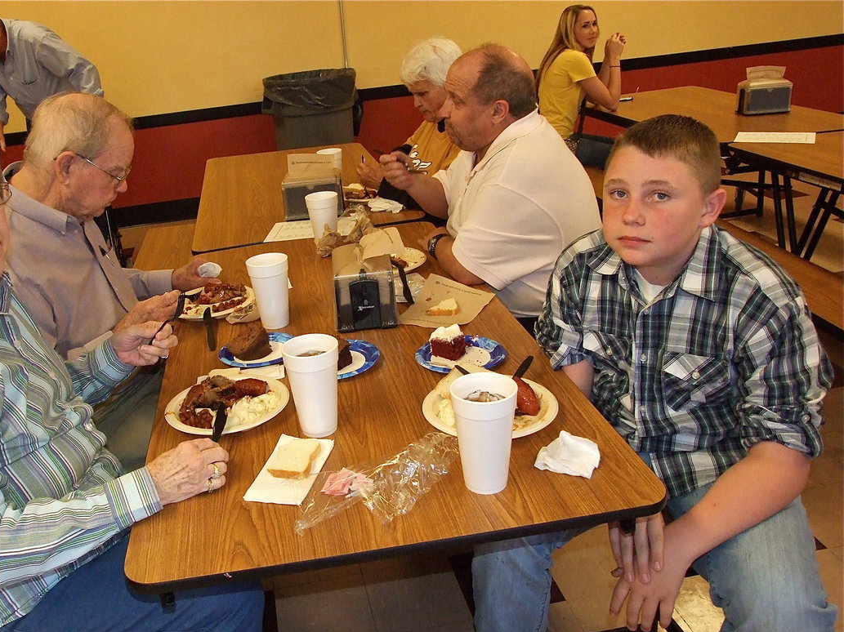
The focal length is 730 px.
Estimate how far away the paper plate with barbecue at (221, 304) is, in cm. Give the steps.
Endpoints: (180, 314), (254, 296)
Real size ≈ 22.5 cm
Size in the image = √((254 − 180)² + (314 − 296)²) = 76 px
Distance = focal length × real size / size in the image = 730 × 22.5 / 76 = 216.1 cm
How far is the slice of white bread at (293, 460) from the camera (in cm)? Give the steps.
Endpoints: (270, 458), (315, 457)
Real size ≈ 8.2 cm
Size in the image = √((315 − 270)² + (458 − 457)²) = 45 px
Distance = focal length × real size / size in the image = 730 × 8.2 / 45 = 133.0 cm
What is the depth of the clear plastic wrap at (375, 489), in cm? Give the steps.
Endpoints: (295, 522), (455, 459)
Real size ≈ 29.5 cm
Size in the image = √((455 − 295)² + (522 − 459)²) = 172 px
Distance = focal length × real size / size in the image = 730 × 29.5 / 172 = 125.2 cm
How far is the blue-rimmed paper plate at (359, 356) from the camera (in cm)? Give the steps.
Endpoints: (338, 378), (378, 349)
Real size ≈ 11.7 cm
Size in the image = √((378 − 338)² + (378 − 349)²) = 49 px
Distance = focal length × real size / size in the image = 730 × 11.7 / 49 = 174.3 cm
